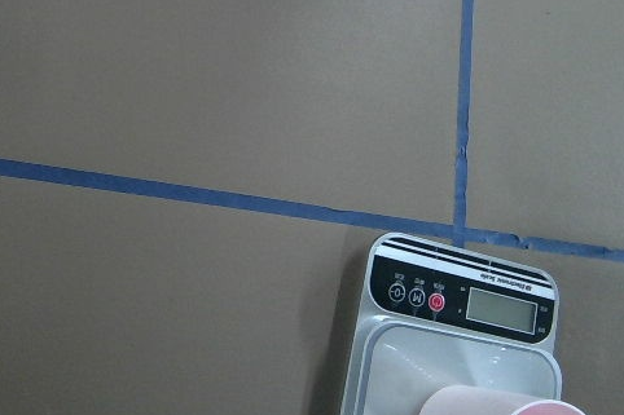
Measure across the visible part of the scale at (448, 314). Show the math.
Physical span ≈ 14.4 cm
Opposite edges: (353, 335), (560, 372)
Span in the image = √((560 − 353)² + (372 − 335)²) = 210 px
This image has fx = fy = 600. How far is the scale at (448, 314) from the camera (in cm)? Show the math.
Distance from the camera = focal length × physical span / span in the image = 600 × 14.4 / 210 = 41.1 cm
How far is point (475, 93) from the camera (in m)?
0.46
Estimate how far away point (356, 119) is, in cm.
43.1
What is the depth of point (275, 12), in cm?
42.8
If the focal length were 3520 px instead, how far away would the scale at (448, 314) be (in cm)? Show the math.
Distance from the camera = focal length × physical span / span in the image = 3520 × 14.4 / 210 = 241.4 cm
